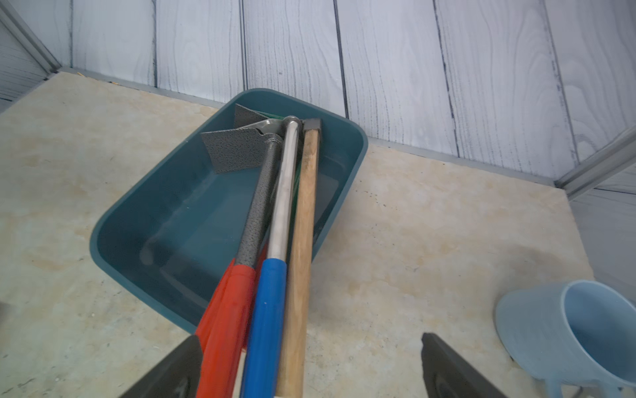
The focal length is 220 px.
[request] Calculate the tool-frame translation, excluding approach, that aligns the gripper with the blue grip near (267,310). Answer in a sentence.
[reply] To center the blue grip near (267,310) on the tool axis, the gripper moves 4.1 centimeters left and 6.9 centimeters down.
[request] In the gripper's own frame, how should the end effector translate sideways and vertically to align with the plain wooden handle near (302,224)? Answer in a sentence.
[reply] The sideways and vertical offset from the gripper's axis to the plain wooden handle near (302,224) is 1.5 centimeters left and 4.1 centimeters down.
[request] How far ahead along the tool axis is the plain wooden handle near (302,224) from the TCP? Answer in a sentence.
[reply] Along the gripper's pointing direction, the plain wooden handle near (302,224) lies ahead of the fingertips by 16.3 centimeters.
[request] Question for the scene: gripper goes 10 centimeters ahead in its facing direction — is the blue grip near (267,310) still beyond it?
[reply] No
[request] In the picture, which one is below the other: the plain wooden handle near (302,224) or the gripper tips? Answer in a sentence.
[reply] The gripper tips appear below the plain wooden handle near (302,224) in the picture.
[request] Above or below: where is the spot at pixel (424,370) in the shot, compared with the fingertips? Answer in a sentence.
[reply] In the shot, the spot at pixel (424,370) is below the fingertips.
